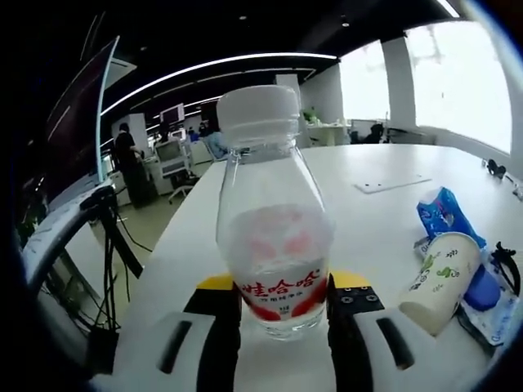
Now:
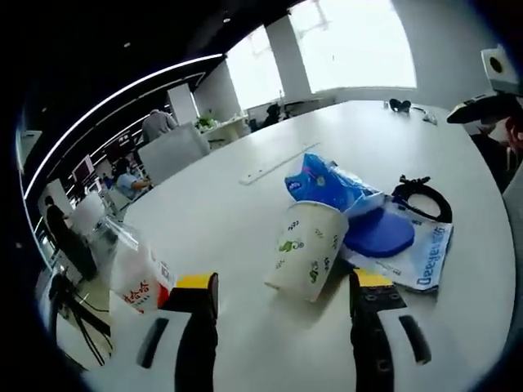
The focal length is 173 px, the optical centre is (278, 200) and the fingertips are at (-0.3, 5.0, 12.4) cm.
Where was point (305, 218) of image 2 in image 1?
[461, 250]
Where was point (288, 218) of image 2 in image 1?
[445, 245]
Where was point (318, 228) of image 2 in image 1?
[469, 263]
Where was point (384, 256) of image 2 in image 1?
[479, 308]
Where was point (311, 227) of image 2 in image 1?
[465, 260]
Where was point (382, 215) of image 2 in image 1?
[483, 271]
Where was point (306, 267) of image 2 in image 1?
[455, 298]
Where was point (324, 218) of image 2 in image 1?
[472, 256]
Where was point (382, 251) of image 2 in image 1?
[480, 304]
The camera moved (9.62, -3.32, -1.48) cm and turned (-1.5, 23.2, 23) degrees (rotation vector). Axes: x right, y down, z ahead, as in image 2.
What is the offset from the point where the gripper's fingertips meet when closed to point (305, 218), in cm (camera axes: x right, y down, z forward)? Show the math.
Same point in image 1: (461, 250)
Lens distortion: too large to triangulate
Estimated depth ~ 15.1 cm
Right of the camera = (x - centre x) * depth / focal length = (305 - 278) * 15.1 / 173 = 2.4 cm
Down from the camera = (y - centre y) * depth / focal length = (218 - 200) * 15.1 / 173 = 1.6 cm
From the fingertips = (right, down, depth) - fingertips = (2.4, 1.6, 15.1) - (-0.3, 5.0, 12.4) = (2.7, -3.4, 2.7) cm
Between the fingers? no
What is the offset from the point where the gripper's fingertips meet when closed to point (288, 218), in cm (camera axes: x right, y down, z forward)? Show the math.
Same point in image 1: (445, 245)
Lens distortion: too large to triangulate
Estimated depth ~ 16.4 cm
Right of the camera = (x - centre x) * depth / focal length = (288 - 278) * 16.4 / 173 = 0.9 cm
Down from the camera = (y - centre y) * depth / focal length = (218 - 200) * 16.4 / 173 = 1.7 cm
From the fingertips = (right, down, depth) - fingertips = (0.9, 1.7, 16.4) - (-0.3, 5.0, 12.4) = (1.2, -3.3, 4.0) cm
Between the fingers? no
